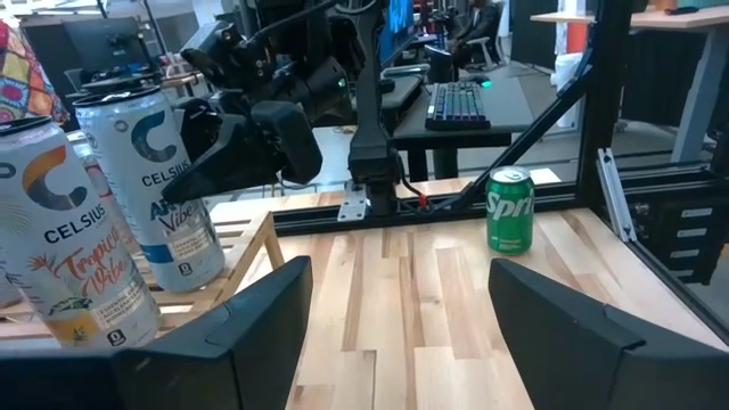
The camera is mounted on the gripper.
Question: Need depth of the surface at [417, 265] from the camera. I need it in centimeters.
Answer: Its depth is about 56.9cm.

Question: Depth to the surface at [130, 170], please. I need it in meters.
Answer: Around 0.242m.

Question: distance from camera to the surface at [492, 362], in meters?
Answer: The depth is 0.399m.

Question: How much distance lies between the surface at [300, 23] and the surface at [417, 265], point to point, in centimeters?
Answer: Approximately 37.9cm.

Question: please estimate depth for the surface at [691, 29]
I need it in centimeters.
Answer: It's roughly 184.0cm from the lens.

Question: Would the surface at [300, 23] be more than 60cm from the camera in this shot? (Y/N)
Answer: N

